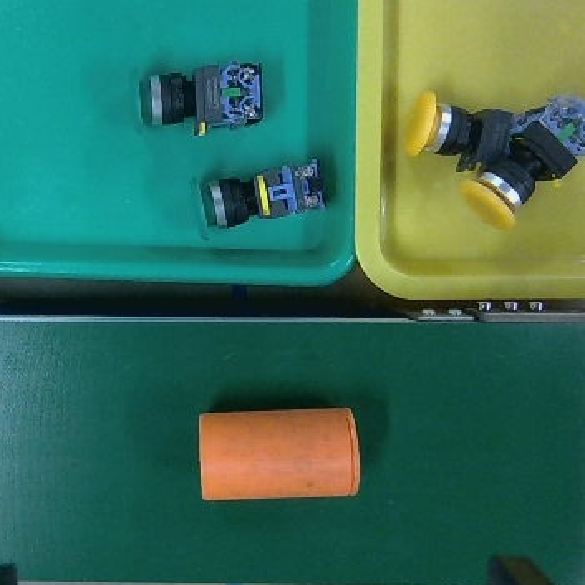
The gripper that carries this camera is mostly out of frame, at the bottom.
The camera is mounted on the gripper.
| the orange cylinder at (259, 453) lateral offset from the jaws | right 2.3 cm |
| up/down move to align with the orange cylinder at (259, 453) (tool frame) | down 4.9 cm |
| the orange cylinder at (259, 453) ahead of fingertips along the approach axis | 23.8 cm |
